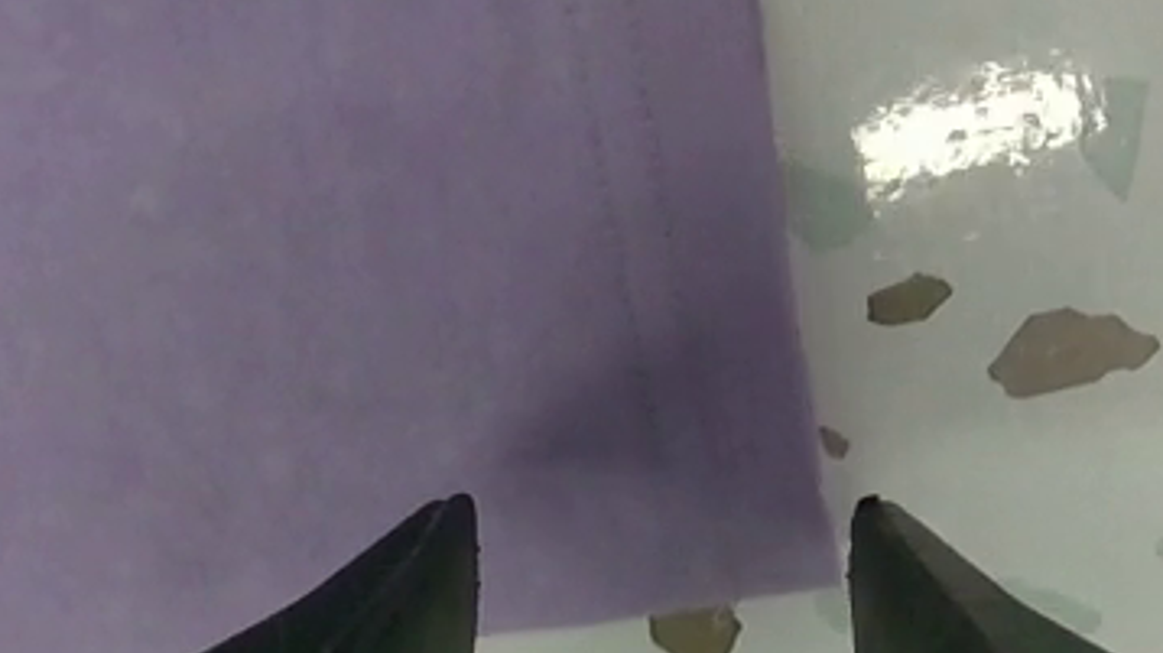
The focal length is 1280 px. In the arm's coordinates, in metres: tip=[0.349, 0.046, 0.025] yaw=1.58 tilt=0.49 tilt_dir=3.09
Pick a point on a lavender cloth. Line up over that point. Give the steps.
Lavender cloth: at (186, 108)
Where the gripper would land: (657, 463)
Offset right in the picture: about -0.054 m
Offset up in the picture: about 0.046 m
Picture right, in the arm's axes = (cos(yaw), sin(yaw)) = (cos(1.58), sin(1.58)) = (-0.009, 1.000)
Picture up, in the arm's axes = (-sin(yaw), cos(yaw)) = (-1.000, -0.009)
Move = offset right * picture right + offset up * picture up = -0.054 * (-0.009, 1.000) + 0.046 * (-1.000, -0.009) = (-0.046, -0.054) m
Goal = tip + move = (0.349, 0.046) + (-0.046, -0.054) = (0.303, -0.008) m
Distance to move = sqrt((-0.046)^2 + (-0.054)^2) = 0.071 m
Lined up to begin with (within 0.02 m)? 0.071 >= 0.02, so no
